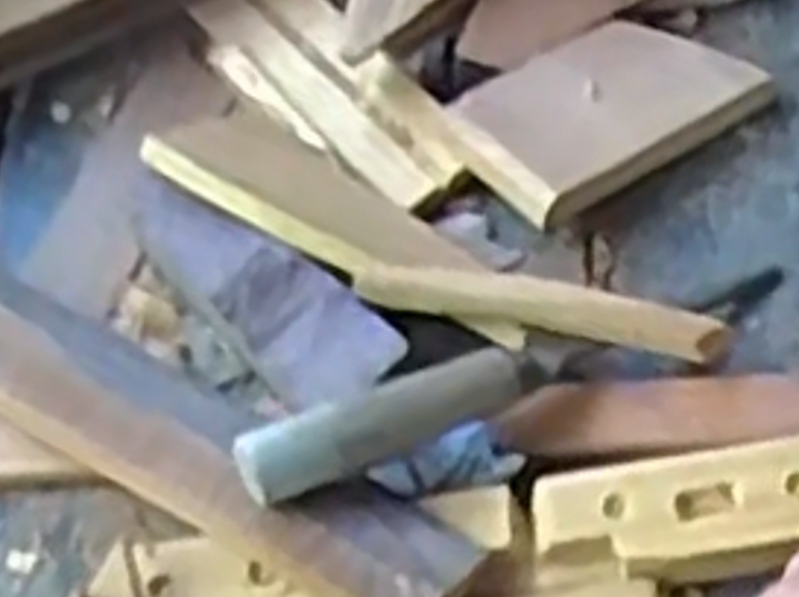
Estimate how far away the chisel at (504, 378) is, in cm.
71.5
